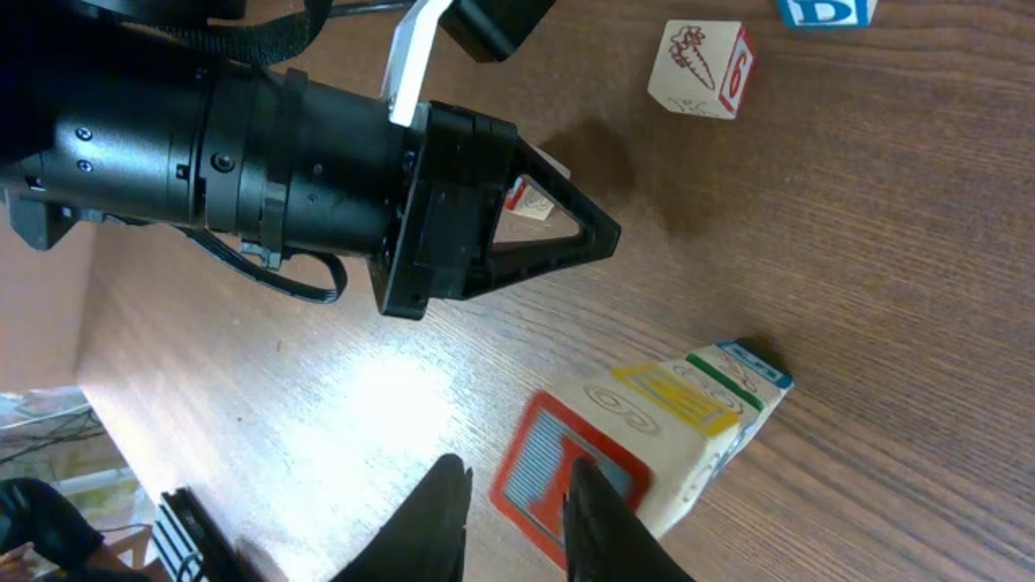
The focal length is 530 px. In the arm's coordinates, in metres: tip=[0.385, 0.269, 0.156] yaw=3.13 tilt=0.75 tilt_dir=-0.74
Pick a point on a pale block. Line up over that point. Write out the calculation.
Pale block: at (705, 50)
Where the gripper would land: (559, 460)
Error right in the image ≈ 0.000 m
Error up in the image ≈ 0.135 m
Image right, in the arm's axes = (cos(yaw), sin(yaw)) = (cos(3.13), sin(3.13)) = (-1.000, 0.012)
Image up, in the arm's axes = (-sin(yaw), cos(yaw)) = (-0.012, -1.000)
Move = error right × image right + error up × image up = 0.000 × (-1.000, 0.012) + 0.135 × (-0.012, -1.000) = (-0.002, -0.135) m
New position = tip + move = (0.385, 0.269) + (-0.002, -0.135) = (0.383, 0.134) m
Length of the move = √((-0.002)² + (-0.135)²) = 0.135 m
Lined up before the move (within 0.02 m)? 0.135 ≥ 0.02, so no
